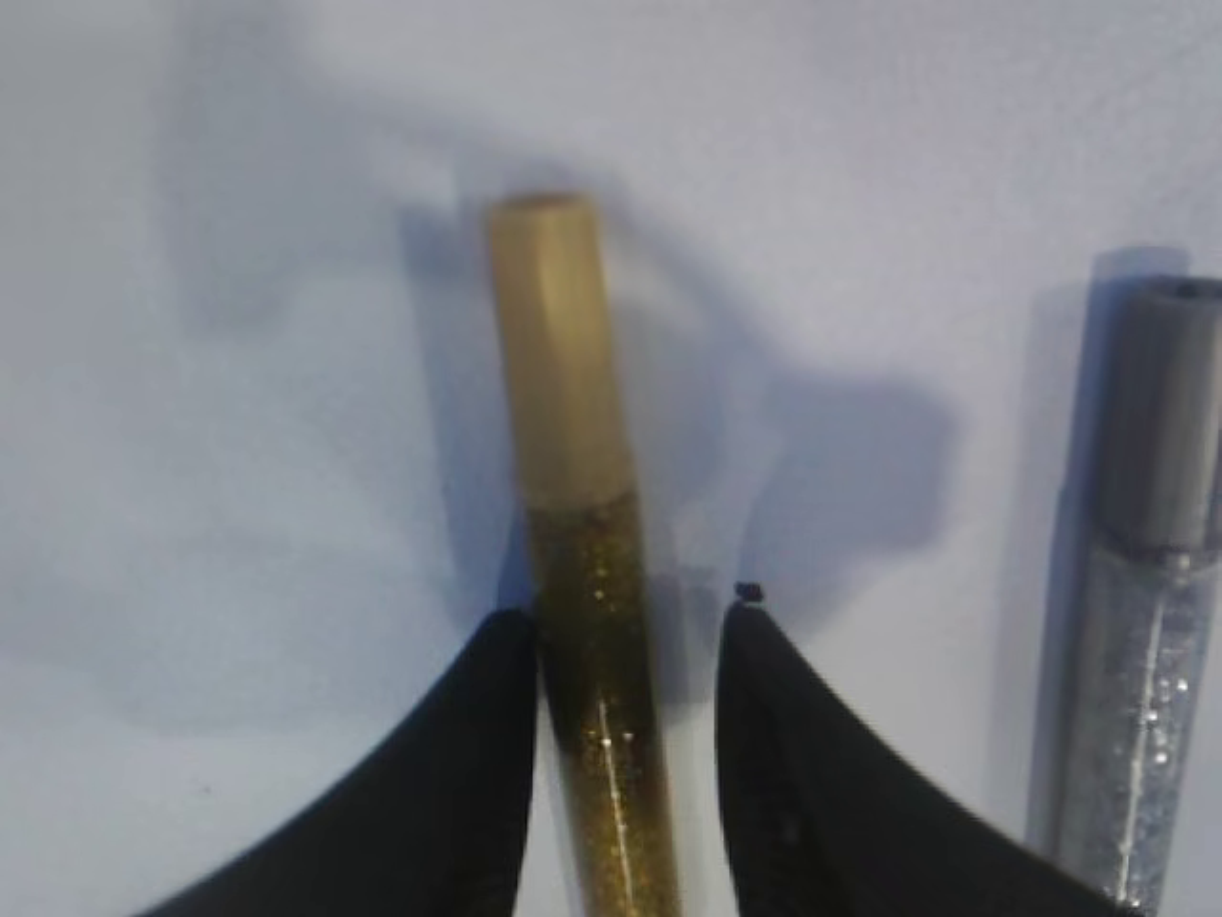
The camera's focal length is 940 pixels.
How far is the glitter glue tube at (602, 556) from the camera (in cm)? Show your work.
Actual size ≈ 1.3 cm
Edge pixels: (533, 565), (642, 551)
Apparent size = sqrt((642 - 533)^2 + (565 - 551)^2) = 110 px
Distance from the camera = focal length * actual size / apparent size = 940 * 1.3 / 110 = 11.1 cm
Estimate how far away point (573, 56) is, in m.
0.096
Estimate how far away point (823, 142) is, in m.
0.101
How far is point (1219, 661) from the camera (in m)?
0.133
